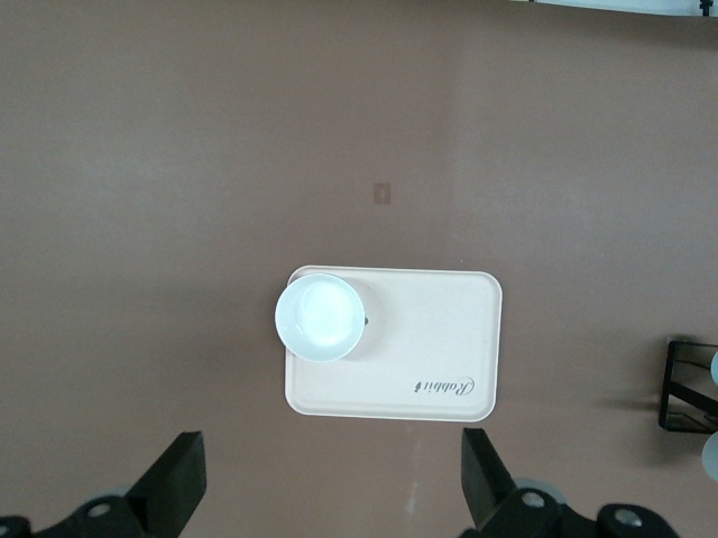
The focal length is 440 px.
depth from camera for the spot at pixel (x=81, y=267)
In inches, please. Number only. 25.0
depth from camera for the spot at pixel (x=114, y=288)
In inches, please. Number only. 25.0
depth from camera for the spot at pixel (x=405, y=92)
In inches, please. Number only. 23.8
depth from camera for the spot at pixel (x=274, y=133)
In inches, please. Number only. 24.2
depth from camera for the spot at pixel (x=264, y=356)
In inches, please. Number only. 25.1
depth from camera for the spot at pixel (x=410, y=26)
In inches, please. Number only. 23.5
